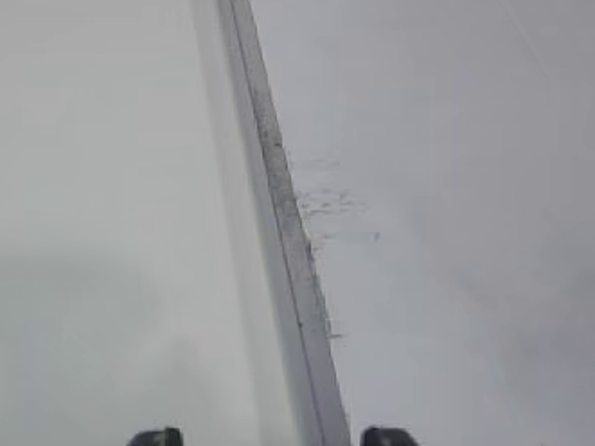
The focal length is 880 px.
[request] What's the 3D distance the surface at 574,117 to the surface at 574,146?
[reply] The distance is about 0.8 inches.
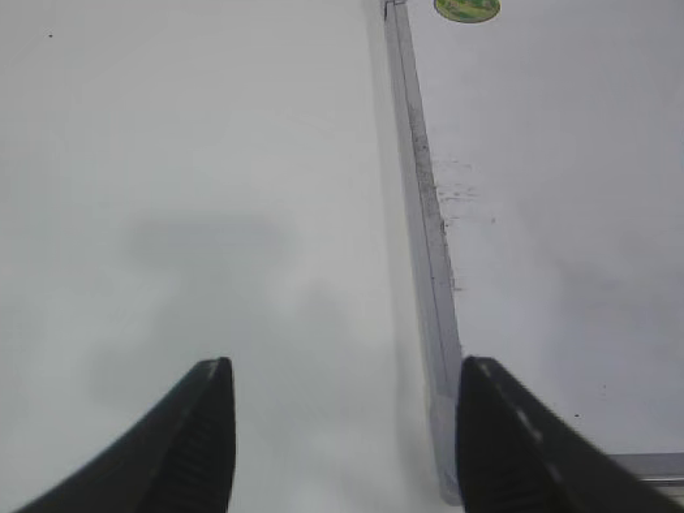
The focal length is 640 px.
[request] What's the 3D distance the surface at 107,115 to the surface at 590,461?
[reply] The distance is about 17.9 inches.
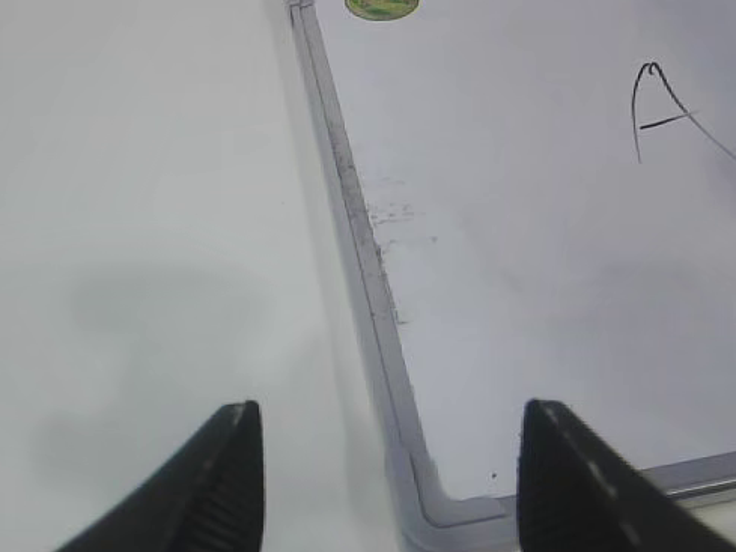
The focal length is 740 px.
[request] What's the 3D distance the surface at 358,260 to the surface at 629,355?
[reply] The distance is about 5.7 inches.
